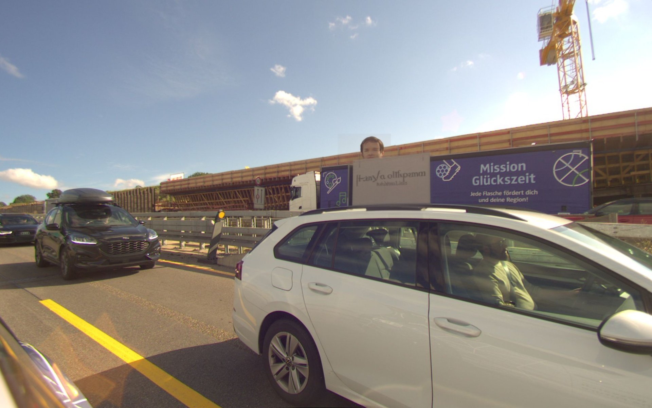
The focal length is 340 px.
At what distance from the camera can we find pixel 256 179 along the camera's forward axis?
3109 cm

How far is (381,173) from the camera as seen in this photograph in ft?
61.7

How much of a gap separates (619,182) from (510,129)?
27.0 feet

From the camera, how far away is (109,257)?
7.40 m

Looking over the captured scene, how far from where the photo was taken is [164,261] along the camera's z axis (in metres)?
9.78

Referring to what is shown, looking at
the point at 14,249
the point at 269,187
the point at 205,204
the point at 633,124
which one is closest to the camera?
the point at 14,249

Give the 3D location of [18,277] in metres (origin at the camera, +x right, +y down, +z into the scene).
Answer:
(-6.92, 1.65, 7.76)

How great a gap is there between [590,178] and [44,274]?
701 inches

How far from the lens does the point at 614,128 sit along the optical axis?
1696 centimetres

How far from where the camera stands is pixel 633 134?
54.6 ft

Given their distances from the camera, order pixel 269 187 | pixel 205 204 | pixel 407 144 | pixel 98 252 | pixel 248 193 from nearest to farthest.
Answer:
pixel 98 252
pixel 407 144
pixel 269 187
pixel 248 193
pixel 205 204

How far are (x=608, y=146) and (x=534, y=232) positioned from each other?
14.9 meters

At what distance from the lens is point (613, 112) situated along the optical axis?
670 inches

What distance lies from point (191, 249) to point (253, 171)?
2299 cm

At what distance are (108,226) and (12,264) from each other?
4.11m

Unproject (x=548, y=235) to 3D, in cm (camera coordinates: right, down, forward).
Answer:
(113, 16, 169)

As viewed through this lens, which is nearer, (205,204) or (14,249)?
(14,249)

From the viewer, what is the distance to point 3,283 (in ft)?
23.3

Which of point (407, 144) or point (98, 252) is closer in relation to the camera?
point (98, 252)

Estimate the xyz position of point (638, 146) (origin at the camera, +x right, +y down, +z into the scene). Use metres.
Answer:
(16.37, -2.83, 17.45)

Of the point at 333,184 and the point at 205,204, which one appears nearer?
the point at 333,184

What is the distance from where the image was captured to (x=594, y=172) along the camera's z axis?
12.9 meters

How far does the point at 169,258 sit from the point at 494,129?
1914cm
